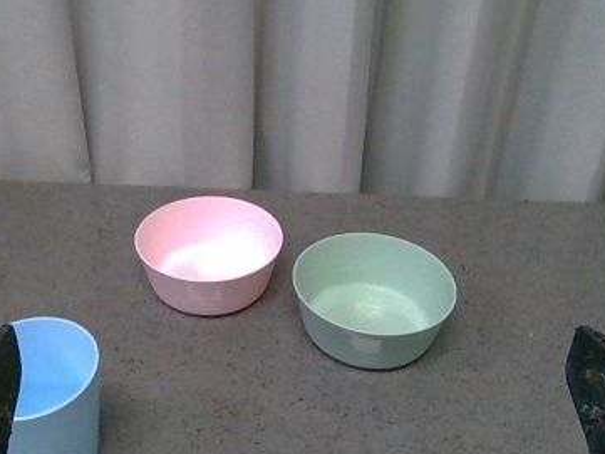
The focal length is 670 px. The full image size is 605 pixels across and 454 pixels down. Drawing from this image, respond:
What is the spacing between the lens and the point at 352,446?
433 millimetres

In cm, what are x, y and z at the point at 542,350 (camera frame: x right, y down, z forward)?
(17.5, 9.1, 52.0)

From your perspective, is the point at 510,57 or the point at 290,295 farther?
the point at 510,57

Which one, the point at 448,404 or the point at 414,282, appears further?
the point at 414,282

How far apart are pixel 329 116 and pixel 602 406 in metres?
0.581

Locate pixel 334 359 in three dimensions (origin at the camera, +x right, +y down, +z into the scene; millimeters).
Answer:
(22, 96, 496)

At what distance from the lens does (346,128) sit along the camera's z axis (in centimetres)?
66.7

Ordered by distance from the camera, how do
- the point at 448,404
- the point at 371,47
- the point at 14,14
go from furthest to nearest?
the point at 371,47 > the point at 14,14 > the point at 448,404

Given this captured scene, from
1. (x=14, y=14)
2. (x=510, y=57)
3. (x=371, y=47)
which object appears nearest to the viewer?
(x=14, y=14)

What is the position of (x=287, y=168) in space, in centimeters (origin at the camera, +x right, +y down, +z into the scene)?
(-1.7, -6.3, 71.1)

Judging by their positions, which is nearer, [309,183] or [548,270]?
[548,270]

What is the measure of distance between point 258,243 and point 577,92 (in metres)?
0.355

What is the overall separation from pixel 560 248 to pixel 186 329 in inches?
13.83

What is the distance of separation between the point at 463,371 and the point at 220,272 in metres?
0.210

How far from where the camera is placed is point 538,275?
60.0 cm

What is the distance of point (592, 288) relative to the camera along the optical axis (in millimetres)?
589

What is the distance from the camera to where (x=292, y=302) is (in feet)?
1.796

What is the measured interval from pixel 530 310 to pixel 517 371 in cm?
7.5

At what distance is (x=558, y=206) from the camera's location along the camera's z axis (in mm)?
704

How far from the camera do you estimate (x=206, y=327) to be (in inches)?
20.30

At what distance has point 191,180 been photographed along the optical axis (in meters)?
0.694

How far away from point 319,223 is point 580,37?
30.3 cm

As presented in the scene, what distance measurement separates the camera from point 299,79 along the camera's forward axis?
651 millimetres
